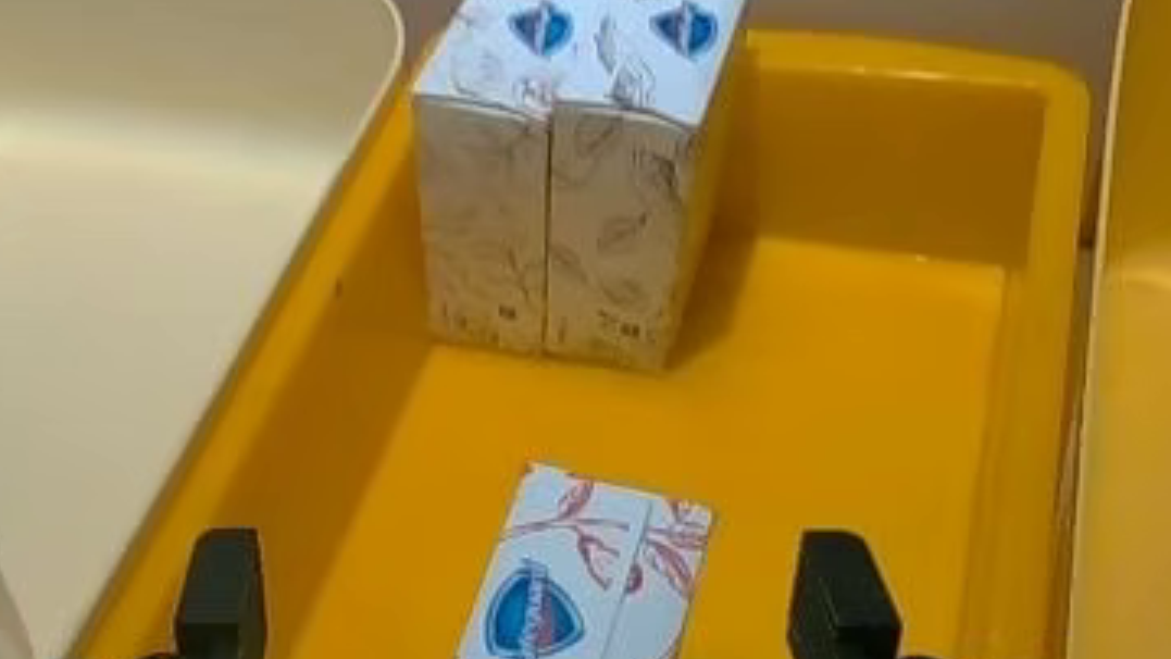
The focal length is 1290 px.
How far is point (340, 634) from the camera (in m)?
0.33
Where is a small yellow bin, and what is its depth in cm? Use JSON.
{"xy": [872, 373], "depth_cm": 35.8}
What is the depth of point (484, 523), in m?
0.35
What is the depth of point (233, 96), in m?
0.46
